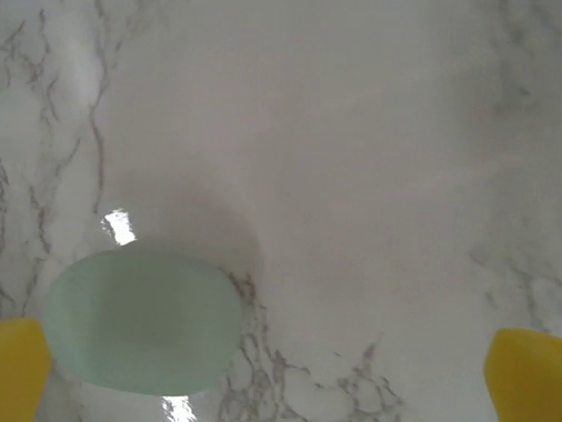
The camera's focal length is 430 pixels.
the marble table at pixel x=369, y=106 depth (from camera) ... 0.144 meters
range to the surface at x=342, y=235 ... 0.147 meters
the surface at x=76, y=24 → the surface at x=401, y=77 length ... 0.111 meters
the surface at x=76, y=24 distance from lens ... 0.142 meters
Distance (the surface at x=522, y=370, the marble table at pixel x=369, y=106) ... 0.093 meters
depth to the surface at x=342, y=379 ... 0.149 meters
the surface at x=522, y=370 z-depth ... 0.076 meters
